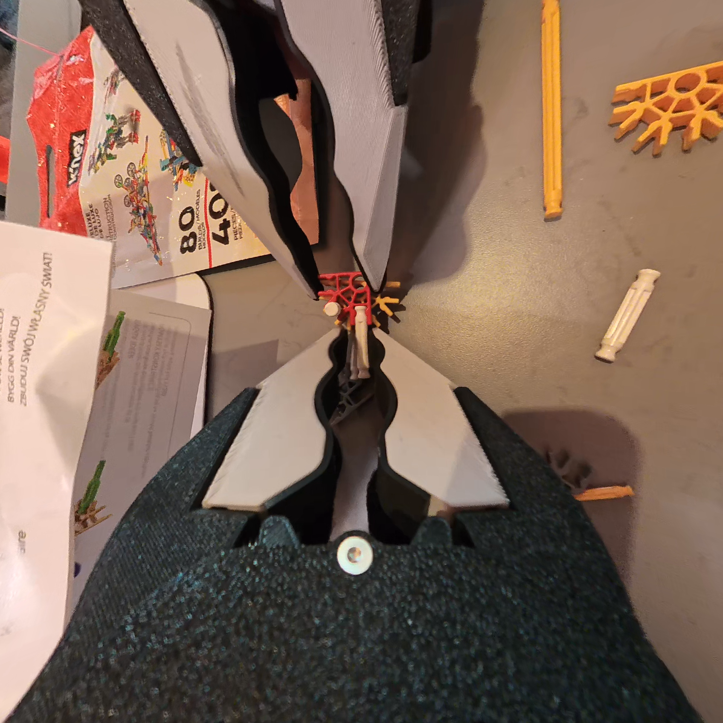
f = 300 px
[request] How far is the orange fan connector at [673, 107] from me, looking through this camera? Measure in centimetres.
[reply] 10.1 centimetres
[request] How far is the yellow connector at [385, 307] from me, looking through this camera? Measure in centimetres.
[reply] 14.0 centimetres
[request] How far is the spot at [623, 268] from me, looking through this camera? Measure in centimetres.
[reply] 11.1 centimetres
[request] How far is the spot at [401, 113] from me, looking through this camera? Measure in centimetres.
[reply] 8.7 centimetres
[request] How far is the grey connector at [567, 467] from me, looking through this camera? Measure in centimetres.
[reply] 11.3 centimetres
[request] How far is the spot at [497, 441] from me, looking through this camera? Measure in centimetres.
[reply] 7.7 centimetres
